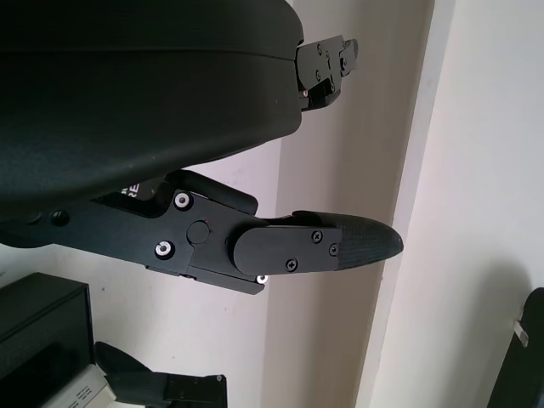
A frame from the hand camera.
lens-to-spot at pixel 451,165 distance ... 0.38 metres
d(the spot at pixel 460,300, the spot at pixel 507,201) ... 0.14 metres
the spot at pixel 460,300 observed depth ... 0.43 metres
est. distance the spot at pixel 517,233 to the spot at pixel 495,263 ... 0.04 metres
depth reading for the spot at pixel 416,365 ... 0.47 metres
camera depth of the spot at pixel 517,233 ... 0.40 metres
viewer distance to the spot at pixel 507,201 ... 0.39 metres
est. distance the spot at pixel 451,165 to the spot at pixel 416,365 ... 0.29 metres
